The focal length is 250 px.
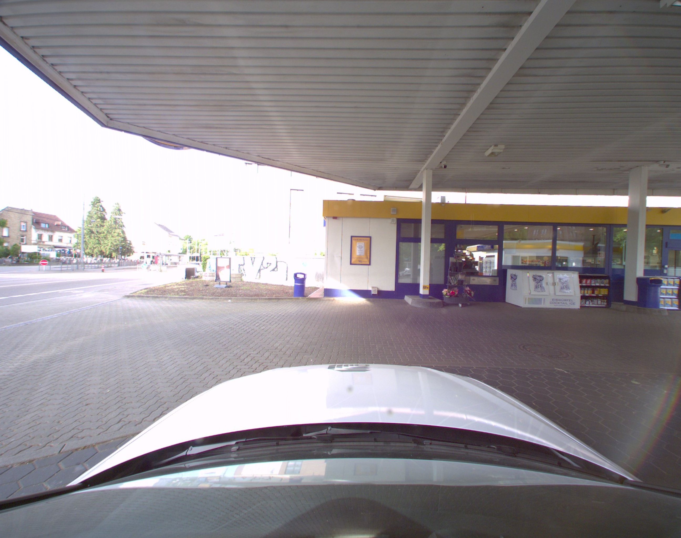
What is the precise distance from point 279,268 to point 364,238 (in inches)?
332

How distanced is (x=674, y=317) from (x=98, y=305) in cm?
1868

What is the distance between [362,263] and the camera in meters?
9.34

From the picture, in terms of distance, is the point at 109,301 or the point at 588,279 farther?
the point at 109,301

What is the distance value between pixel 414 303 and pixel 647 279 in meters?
7.10

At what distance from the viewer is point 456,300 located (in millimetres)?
8090

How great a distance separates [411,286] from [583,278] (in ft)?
18.6

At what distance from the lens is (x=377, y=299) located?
9.27m

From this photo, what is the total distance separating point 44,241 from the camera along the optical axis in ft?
211

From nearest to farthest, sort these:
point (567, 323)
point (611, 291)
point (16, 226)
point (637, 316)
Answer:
point (567, 323)
point (637, 316)
point (611, 291)
point (16, 226)

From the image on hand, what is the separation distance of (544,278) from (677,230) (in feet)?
22.4

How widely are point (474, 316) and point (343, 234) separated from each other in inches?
197

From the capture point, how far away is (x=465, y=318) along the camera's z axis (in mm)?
6654

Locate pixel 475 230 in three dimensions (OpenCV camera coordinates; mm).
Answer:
(5202, -1472, 10189)

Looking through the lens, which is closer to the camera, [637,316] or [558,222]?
[637,316]

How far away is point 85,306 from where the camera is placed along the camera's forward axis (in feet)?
30.4

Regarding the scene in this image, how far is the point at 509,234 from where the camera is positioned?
12.7 m

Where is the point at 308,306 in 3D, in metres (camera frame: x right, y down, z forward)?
(-1.17, 1.24, 8.20)

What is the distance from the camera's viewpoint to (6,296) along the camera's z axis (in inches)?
434

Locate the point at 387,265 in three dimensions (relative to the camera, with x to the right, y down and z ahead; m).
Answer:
(1.57, -0.06, 9.33)

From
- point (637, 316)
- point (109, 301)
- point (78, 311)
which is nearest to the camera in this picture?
point (637, 316)

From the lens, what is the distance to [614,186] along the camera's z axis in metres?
10.1

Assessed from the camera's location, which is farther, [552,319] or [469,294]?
[469,294]
